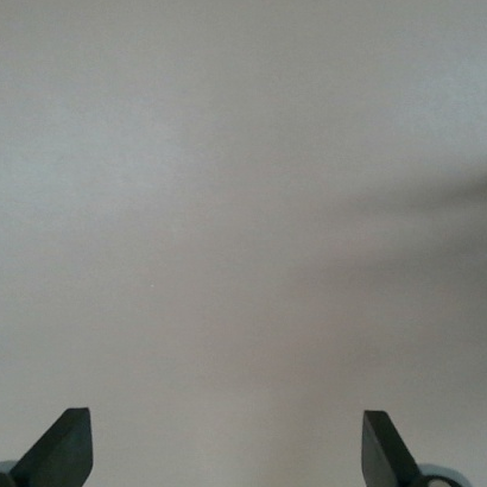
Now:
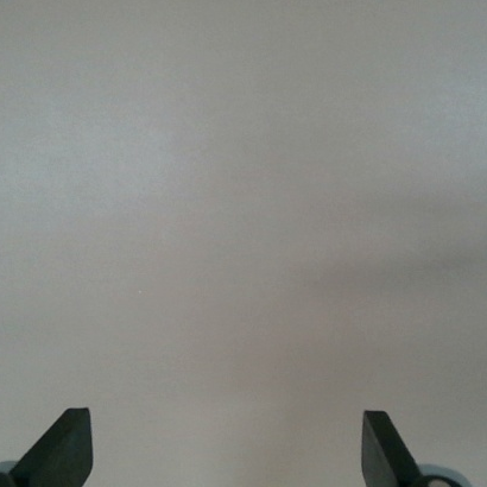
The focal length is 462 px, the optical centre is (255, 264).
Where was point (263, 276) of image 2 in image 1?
[274, 264]
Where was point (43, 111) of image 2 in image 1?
[48, 108]
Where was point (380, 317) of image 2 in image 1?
[392, 301]
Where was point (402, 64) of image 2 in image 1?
[405, 47]
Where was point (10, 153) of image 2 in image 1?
[17, 153]
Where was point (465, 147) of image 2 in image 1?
[470, 127]
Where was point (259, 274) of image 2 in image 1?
[270, 263]
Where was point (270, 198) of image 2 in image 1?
[278, 187]
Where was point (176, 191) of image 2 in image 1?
[184, 184]
